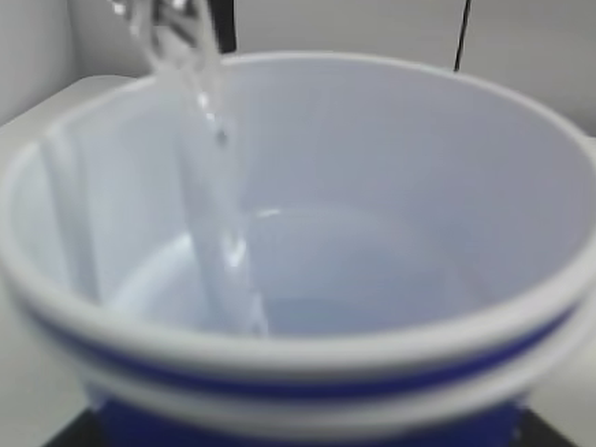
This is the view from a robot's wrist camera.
How much farther into the scene does the surface at <480, 51> lie than the surface at <409, 216>? 48.0 cm.
How far does the surface at <496, 156> lie from the point of view of this shot? 10.5 cm.
In this picture, how far from the camera is the surface at <289, 111>? 11.7 cm.
Compared with the surface at <144, 146>, is the surface at <3, 17> farther from the camera? Yes.
How far does the surface at <125, 163> lie from the point of view of this shot? 10.3 cm.
Roughly how far is the surface at <480, 51> from the surface at <3, 17> in the actual scene? 41.0 cm.
So how far is the surface at <409, 216> from the surface at <125, 163>? 4.9 cm.
